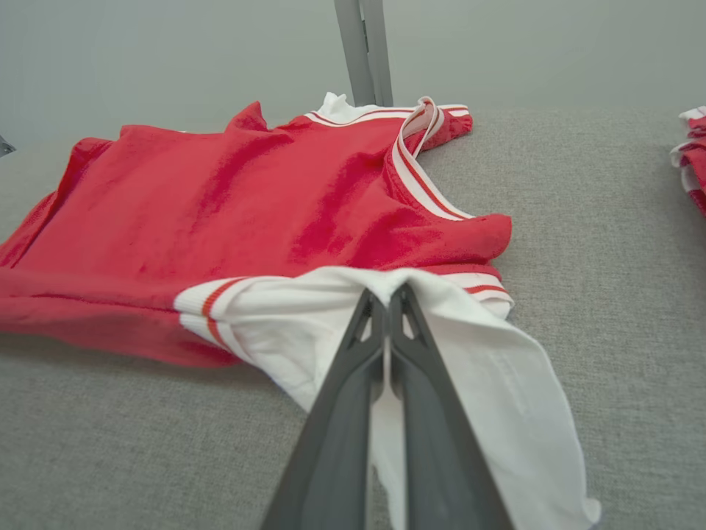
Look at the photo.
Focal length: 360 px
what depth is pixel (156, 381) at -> 19.3 cm.
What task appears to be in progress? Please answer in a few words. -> Handling or folding a garment
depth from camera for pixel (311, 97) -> 69.4 cm.
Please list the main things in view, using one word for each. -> Garment, gripper, fabric, post, surface
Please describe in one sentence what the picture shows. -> A dark grey gripper pinches the white part of a red garment with striped trim lying on a grey surface, with more red and white fabric at the right edge and a grey post behind.
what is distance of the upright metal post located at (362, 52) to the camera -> 60.9 cm.
